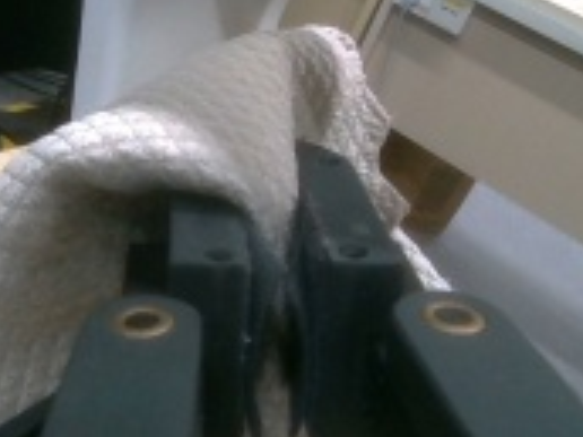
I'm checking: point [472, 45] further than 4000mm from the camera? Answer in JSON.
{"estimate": false}
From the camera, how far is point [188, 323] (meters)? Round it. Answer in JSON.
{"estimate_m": 0.07}
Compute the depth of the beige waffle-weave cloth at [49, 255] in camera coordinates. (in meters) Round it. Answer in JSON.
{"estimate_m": 0.09}
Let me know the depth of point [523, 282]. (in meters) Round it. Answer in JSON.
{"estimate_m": 2.24}
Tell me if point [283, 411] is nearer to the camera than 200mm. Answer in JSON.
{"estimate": true}
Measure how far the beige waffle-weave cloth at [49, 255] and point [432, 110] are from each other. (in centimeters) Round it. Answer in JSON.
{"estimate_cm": 175}
